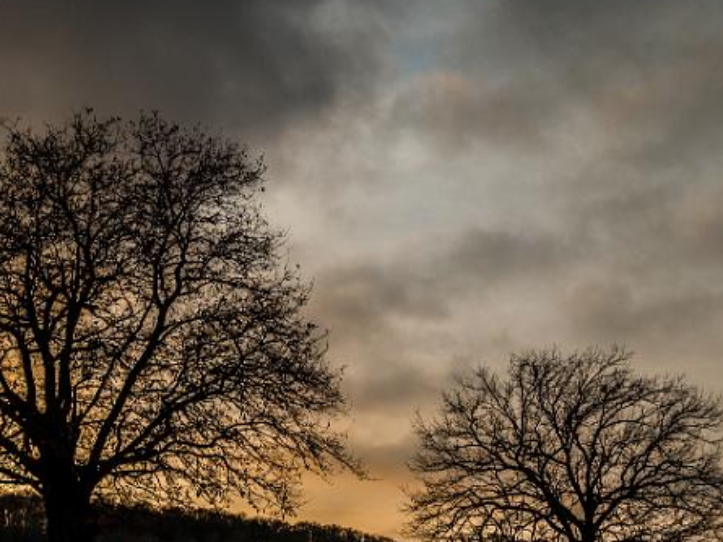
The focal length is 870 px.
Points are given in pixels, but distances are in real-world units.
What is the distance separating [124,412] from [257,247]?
5396 millimetres

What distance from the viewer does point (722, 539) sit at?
3306 centimetres

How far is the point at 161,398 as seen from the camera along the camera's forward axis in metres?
21.0

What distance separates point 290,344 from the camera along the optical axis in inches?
852

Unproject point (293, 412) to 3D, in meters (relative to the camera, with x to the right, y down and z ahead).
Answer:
(-1.73, 3.57, 21.66)

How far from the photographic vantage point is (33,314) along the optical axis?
2032 cm

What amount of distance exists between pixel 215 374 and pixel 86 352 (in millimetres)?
3163

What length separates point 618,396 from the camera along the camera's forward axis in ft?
116

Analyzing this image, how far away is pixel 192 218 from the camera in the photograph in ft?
73.3

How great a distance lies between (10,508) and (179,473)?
5485 mm

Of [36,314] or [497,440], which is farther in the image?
[497,440]

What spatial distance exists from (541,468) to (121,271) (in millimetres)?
19944

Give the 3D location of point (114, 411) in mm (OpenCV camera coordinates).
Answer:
(-6086, 3465, 20970)

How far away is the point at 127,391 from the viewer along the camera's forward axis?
833 inches

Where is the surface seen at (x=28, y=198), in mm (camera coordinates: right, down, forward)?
(-8215, -1777, 20918)

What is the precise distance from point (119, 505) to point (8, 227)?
7.49 metres

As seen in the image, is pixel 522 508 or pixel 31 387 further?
pixel 522 508

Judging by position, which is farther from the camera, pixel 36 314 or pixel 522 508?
pixel 522 508

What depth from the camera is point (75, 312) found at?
2092 centimetres

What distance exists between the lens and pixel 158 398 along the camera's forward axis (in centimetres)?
2109

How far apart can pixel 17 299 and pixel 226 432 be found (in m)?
6.03
